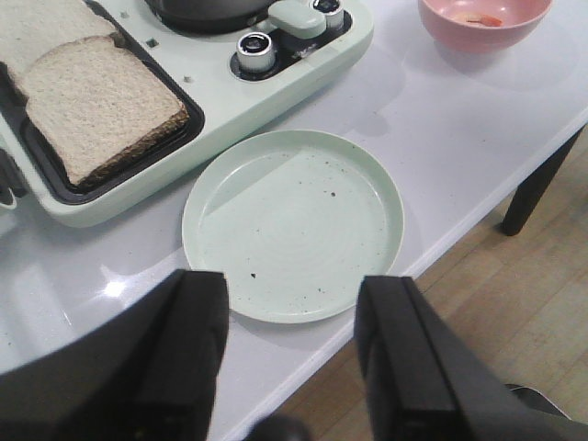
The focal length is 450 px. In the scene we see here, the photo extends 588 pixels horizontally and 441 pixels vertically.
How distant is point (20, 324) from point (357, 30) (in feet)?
1.28

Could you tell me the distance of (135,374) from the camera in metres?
0.08

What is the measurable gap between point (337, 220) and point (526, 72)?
270mm

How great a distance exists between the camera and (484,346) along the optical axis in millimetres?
1063

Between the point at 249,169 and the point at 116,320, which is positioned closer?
the point at 116,320

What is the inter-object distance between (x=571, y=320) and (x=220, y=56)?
1.06 metres

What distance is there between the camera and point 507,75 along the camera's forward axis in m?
0.47

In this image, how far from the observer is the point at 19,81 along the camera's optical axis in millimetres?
391

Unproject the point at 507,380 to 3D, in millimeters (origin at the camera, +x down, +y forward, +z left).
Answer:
(406, 1021, -478)

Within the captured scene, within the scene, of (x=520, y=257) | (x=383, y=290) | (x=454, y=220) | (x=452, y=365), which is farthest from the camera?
(x=520, y=257)

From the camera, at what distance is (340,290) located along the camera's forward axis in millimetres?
356

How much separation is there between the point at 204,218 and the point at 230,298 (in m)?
0.08

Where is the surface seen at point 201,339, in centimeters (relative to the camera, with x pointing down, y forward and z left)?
(2.7, 8.8, 1.8)

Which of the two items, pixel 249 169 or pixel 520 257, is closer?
pixel 249 169

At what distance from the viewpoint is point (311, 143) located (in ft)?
1.40

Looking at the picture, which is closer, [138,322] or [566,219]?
[138,322]

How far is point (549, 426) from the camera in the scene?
67 mm

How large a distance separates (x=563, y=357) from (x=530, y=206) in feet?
1.16

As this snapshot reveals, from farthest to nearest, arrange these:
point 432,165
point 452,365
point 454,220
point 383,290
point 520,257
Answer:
1. point 520,257
2. point 432,165
3. point 454,220
4. point 383,290
5. point 452,365

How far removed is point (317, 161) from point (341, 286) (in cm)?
12.6

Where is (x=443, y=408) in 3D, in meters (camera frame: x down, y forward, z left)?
(0.033, 0.071, -0.023)

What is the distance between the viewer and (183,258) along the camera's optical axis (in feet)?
1.26

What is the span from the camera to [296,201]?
0.40 m
